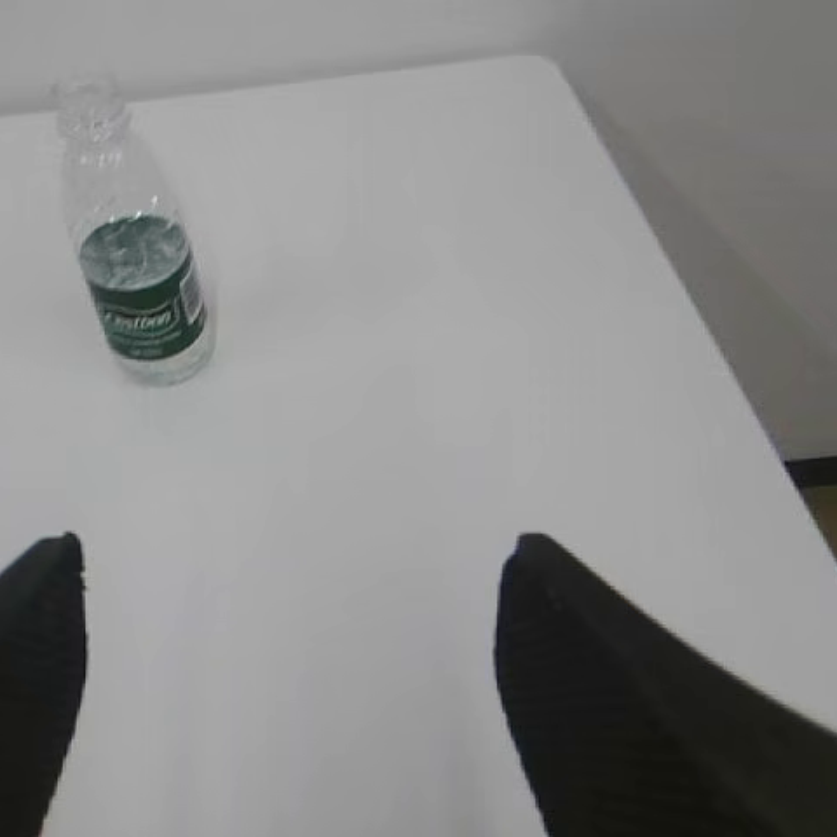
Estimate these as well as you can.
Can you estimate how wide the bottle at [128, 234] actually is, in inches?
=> Roughly 2 inches.
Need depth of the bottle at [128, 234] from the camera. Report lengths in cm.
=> Roughly 41 centimeters.
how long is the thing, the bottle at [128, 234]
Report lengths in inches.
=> Roughly 7 inches.
